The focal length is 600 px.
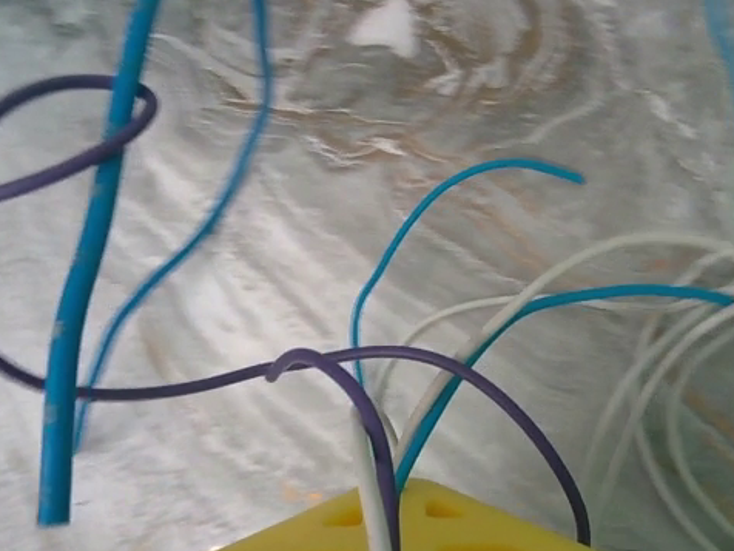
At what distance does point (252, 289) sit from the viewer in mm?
165

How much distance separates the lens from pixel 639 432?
119mm

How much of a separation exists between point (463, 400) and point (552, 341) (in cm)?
2.4

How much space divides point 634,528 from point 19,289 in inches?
7.58

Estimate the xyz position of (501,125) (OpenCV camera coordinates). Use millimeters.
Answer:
(33, -37, 148)

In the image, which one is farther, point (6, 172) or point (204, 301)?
point (6, 172)

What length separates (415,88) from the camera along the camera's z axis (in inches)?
6.33

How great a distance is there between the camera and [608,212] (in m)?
0.13

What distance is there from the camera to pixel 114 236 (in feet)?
0.62

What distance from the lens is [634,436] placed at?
119 millimetres

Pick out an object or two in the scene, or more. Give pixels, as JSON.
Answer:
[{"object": "cables", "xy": [276, 369]}]

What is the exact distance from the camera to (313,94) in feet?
0.57

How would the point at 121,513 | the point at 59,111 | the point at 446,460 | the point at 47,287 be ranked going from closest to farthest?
the point at 446,460, the point at 121,513, the point at 47,287, the point at 59,111

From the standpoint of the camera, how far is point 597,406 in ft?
0.41

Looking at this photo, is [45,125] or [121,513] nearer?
[121,513]

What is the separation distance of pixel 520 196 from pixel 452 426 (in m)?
0.06

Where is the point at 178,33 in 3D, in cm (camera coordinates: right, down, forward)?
(-6.3, -8.0, 20.2)

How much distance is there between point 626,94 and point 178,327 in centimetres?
13.1
